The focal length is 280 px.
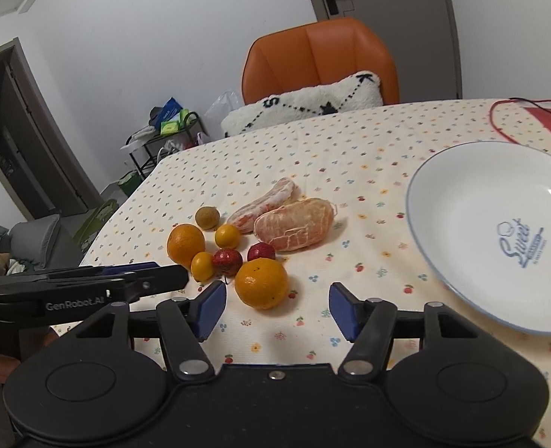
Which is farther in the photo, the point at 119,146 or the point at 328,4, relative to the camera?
the point at 119,146

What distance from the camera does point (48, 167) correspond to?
2.191 meters

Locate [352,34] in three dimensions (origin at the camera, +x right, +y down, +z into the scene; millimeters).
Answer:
(236, -581, 693)

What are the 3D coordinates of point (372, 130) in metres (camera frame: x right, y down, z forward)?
(0.141, -0.135, 0.374)

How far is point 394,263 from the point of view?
0.652 ft

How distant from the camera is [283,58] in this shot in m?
0.771

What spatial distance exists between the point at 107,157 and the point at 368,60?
2565 millimetres

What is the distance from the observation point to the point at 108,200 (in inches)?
97.63

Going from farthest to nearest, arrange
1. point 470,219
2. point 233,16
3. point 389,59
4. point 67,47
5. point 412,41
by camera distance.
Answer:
point 67,47 > point 233,16 > point 412,41 > point 389,59 > point 470,219

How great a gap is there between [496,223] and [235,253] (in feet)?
0.763

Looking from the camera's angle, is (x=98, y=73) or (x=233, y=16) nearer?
(x=233, y=16)

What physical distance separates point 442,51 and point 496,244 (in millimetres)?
1812

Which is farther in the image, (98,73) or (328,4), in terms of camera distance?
(98,73)

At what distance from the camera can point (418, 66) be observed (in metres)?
1.412

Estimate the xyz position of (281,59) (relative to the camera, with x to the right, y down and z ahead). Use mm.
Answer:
(17, -516, 772)

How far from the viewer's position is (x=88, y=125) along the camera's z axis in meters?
2.129

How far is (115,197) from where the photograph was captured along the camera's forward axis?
2.472 meters

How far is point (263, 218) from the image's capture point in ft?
0.807

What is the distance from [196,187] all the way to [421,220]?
1.032 ft

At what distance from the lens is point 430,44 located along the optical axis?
1.287m

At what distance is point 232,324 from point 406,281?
135 millimetres

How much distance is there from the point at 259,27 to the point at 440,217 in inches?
69.49

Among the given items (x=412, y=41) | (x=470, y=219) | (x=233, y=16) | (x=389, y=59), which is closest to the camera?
(x=470, y=219)
